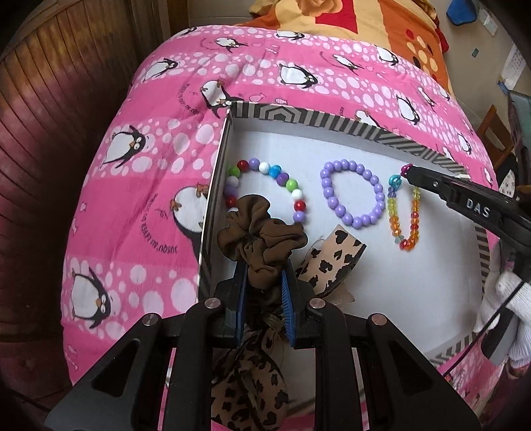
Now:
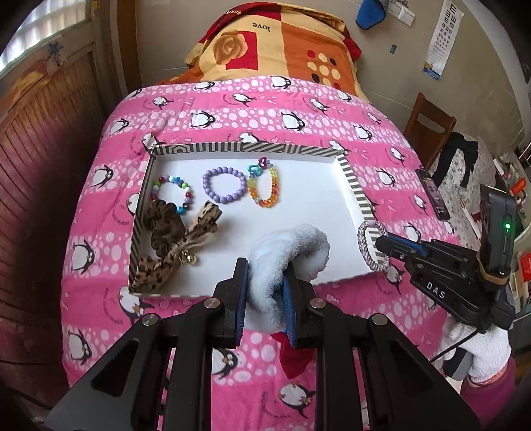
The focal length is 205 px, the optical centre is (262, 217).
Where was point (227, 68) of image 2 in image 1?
[318, 22]
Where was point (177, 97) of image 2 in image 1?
[252, 41]
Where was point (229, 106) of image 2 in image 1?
[332, 67]
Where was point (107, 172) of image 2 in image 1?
[134, 140]
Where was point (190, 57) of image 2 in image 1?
[258, 5]
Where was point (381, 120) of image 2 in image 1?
[472, 130]
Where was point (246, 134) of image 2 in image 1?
[363, 113]
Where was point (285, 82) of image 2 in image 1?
[392, 58]
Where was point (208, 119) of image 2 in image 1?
[307, 78]
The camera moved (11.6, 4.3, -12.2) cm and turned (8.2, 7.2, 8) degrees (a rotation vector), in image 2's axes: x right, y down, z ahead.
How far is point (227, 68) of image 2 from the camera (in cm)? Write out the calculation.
Match in image 1: (318, 22)
Lens distortion: too large to triangulate
Depth by eye ~ 43.5 cm
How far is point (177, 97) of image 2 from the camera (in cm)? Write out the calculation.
Match in image 1: (252, 41)
Lens distortion: too large to triangulate
Depth by eye ~ 39.0 cm
